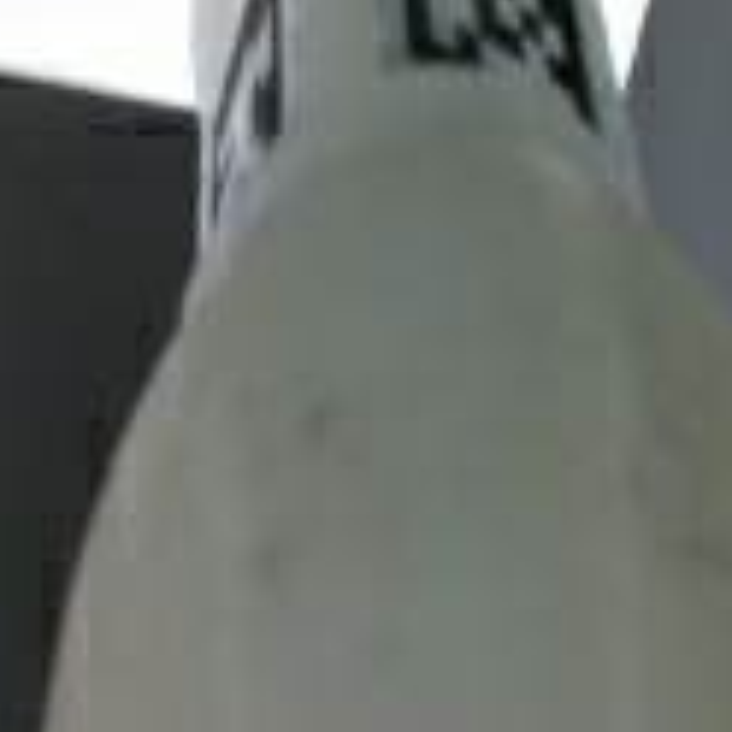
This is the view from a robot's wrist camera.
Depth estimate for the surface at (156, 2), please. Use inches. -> roughly 8.3 in
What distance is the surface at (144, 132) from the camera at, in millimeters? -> roughly 261 mm
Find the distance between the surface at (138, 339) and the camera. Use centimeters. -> roughly 29.2 cm
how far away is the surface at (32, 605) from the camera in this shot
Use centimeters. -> roughly 34.2 cm
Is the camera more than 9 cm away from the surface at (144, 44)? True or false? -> true
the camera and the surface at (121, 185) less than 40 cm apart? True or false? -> true
